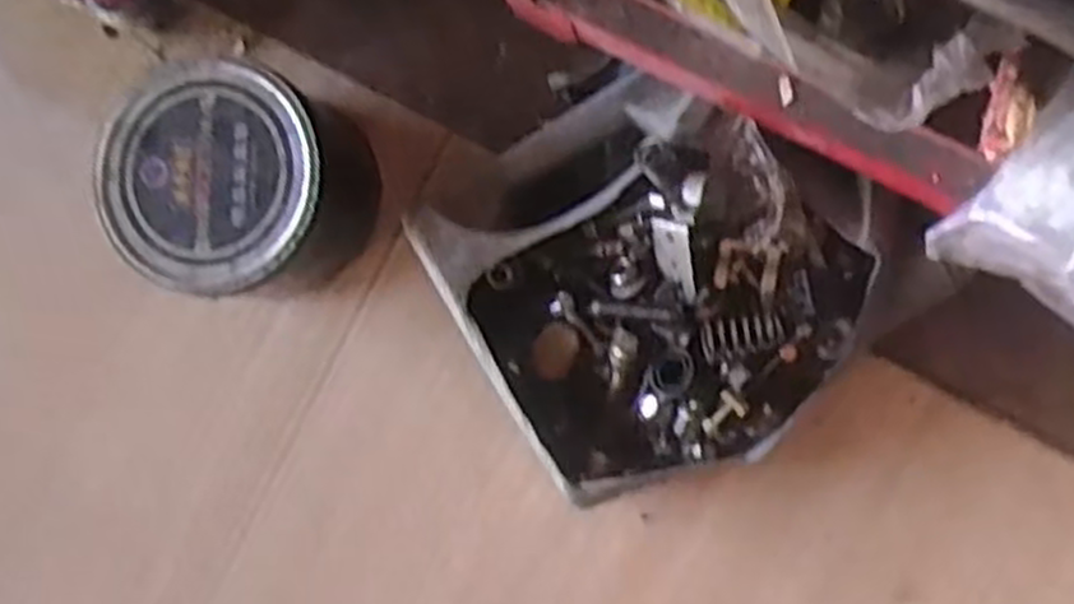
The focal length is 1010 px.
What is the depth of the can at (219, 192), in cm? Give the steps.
Opposite edges: (94, 178), (380, 178)
True size ~ 19.7 cm
Size in the image = 380 - 94 = 286 px
Distance from the camera = focal length * true size / size in the image = 1010 * 19.7 / 286 = 69.6 cm
